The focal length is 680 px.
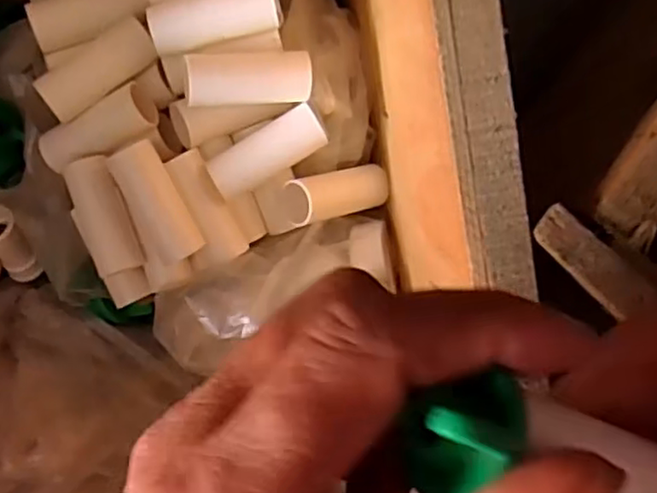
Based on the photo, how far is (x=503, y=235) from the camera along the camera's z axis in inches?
8.57

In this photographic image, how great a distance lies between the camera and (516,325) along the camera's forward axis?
12.0 centimetres

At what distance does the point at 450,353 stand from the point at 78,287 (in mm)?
278

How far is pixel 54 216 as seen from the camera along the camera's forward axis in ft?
1.09

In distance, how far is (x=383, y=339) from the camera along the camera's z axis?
0.11m

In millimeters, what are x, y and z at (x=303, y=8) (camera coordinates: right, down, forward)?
(-13, -117, 342)

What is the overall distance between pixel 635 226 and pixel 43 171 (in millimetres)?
259

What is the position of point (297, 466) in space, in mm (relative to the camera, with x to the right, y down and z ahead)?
(-5, 34, 103)

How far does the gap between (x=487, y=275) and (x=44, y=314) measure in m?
0.25

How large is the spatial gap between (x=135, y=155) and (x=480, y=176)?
0.533 feet

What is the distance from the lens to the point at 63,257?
1.111ft

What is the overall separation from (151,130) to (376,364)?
24.3 cm

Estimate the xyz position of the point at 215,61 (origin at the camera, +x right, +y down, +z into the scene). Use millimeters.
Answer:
(-50, -82, 303)

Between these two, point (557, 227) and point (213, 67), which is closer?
point (557, 227)

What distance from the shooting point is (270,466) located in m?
0.10

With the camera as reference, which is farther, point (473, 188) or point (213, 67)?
point (213, 67)

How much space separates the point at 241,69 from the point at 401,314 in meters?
0.22

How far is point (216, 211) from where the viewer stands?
0.33 metres

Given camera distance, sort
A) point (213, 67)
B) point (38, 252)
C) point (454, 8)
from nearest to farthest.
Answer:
point (454, 8)
point (213, 67)
point (38, 252)

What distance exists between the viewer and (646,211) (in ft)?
0.73

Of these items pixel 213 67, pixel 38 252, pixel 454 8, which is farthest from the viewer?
pixel 38 252

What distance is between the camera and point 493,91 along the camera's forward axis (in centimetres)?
21.4

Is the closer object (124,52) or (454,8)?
(454,8)
